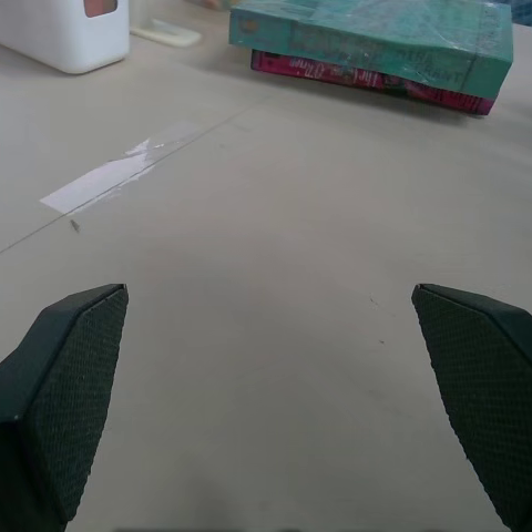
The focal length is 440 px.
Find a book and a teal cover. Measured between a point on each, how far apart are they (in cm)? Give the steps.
Book: at (285, 65), depth ≈ 41.3 cm
Teal cover: at (452, 44), depth ≈ 35.9 cm
Gap across the image ≈ 13.3 cm
Depth gap = 41.3 - 35.9 = 5.4 cm
Straight-line distance = √(gap across the image² + depth gap²) = √(13.3² + 5.4²) = 14.4 cm
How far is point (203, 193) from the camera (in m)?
0.285
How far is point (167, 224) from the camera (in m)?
0.260
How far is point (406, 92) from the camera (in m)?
0.394
